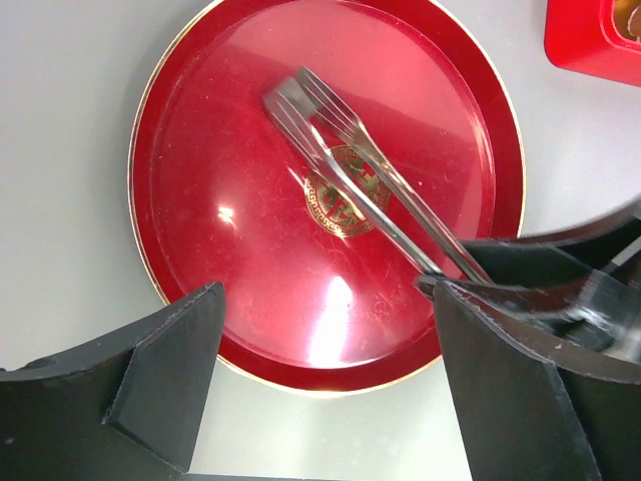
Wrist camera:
the gold emblem lateral offset from jaws (inches):
right: 0.2
fingertips to the round red plate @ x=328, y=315 along approach axis (inches):
2.8
estimated depth of the gold emblem (inches):
11.8
